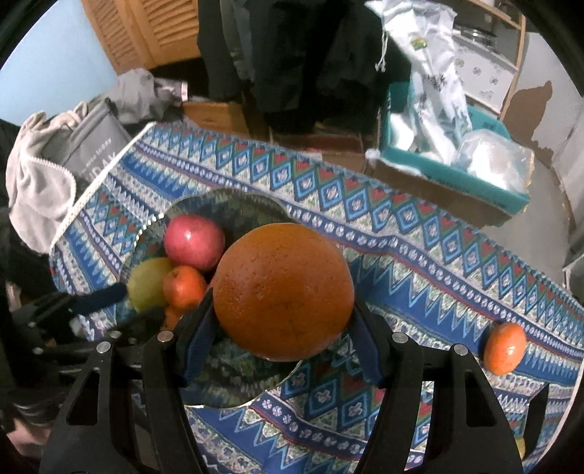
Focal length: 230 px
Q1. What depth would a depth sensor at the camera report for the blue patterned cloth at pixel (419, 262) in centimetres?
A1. 20.7cm

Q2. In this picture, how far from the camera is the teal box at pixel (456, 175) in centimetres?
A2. 29.6cm

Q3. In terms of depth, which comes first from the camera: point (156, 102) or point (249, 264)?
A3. point (249, 264)

